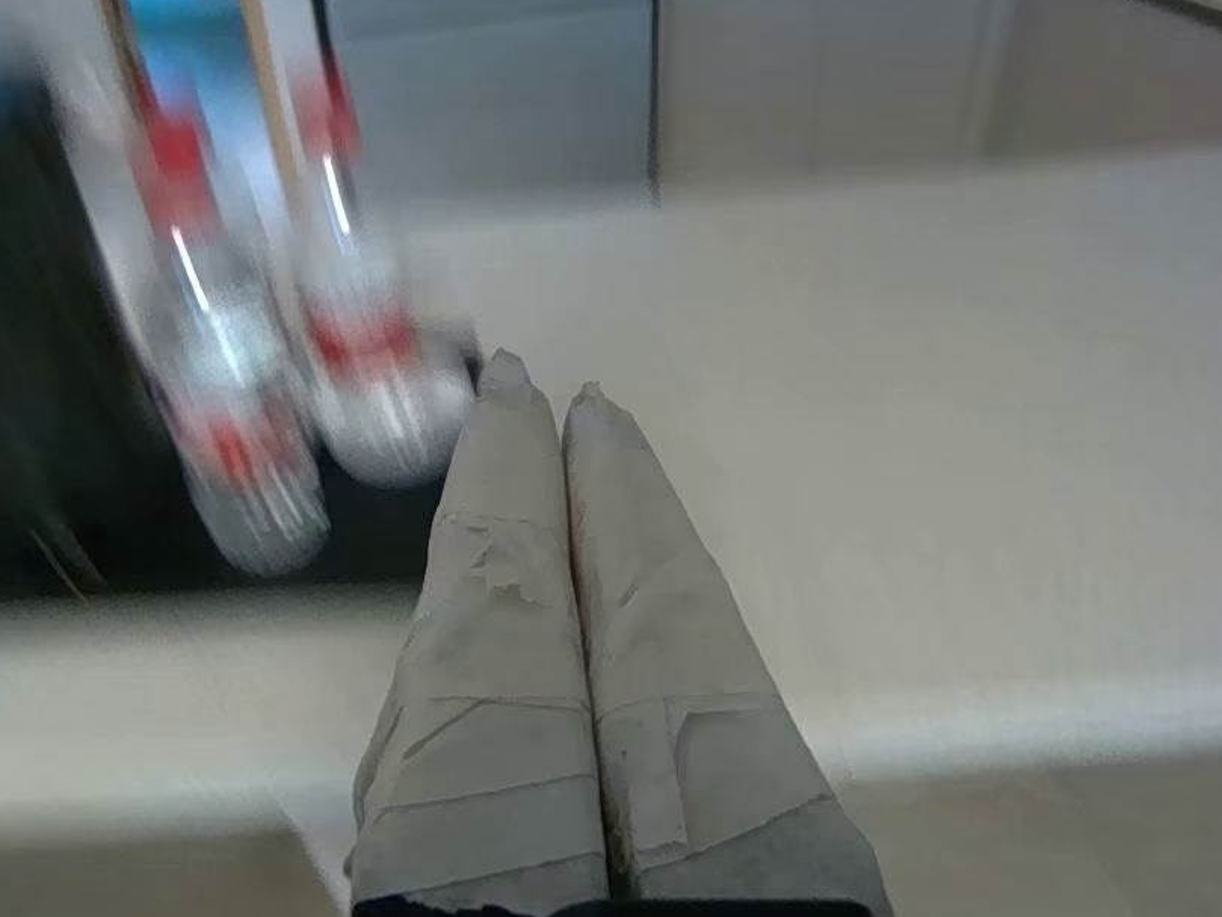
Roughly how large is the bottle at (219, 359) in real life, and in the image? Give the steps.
True size: about 22.1 cm
Opposite edges: (148, 134), (286, 571)
Size in pixels = sqrt((286 - 148)^2 + (571 - 134)^2) = 458 px
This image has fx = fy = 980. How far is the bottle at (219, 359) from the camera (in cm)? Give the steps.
Depth = focal length * true size / size in pixels = 980 * 22.1 / 458 = 47.3 cm
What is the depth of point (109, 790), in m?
0.404
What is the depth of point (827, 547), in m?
0.489
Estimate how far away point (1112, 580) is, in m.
0.467
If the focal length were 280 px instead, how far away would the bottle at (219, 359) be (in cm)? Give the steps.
Depth = focal length * true size / size in pixels = 280 * 22.1 / 458 = 13.5 cm
